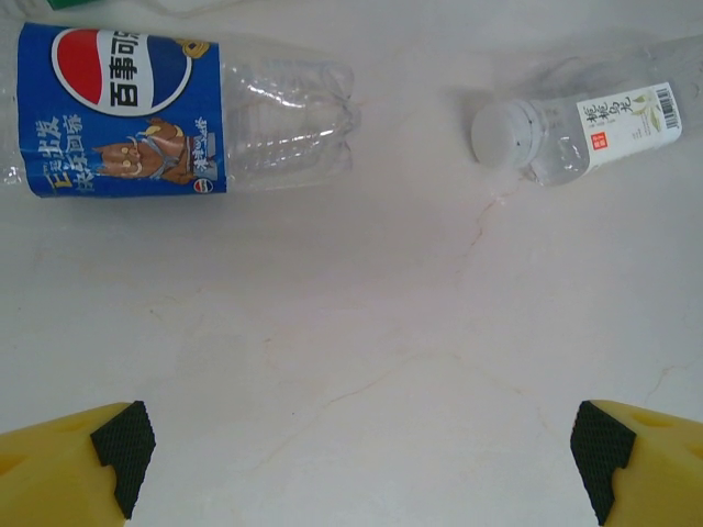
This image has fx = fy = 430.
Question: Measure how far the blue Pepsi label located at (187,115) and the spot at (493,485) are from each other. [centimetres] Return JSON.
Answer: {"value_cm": 24.1}

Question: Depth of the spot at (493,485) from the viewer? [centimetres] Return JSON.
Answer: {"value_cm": 23.5}

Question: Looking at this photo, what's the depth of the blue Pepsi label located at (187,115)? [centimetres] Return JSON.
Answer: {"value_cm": 17.9}

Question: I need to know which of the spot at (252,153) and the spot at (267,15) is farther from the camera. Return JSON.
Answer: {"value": "spot at (267,15)"}

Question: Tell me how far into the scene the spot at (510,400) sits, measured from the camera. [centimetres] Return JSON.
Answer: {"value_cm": 24.8}

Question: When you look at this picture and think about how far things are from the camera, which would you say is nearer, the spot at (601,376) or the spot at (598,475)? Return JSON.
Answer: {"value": "spot at (598,475)"}

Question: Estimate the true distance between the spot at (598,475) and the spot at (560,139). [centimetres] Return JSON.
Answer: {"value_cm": 20.8}

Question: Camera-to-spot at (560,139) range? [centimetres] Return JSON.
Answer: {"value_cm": 24.5}

